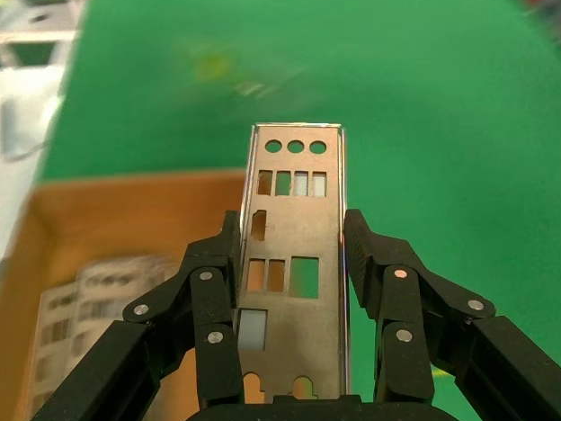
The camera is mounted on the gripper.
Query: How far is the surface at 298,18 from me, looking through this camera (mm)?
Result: 499 mm from the camera.
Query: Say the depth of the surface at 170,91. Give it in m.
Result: Maybe 0.412 m.
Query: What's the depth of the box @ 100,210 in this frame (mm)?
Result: Roughly 316 mm.
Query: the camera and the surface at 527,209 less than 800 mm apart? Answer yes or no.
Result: yes
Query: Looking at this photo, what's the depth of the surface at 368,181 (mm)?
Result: 362 mm from the camera.
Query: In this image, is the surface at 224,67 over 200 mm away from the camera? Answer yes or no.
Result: yes
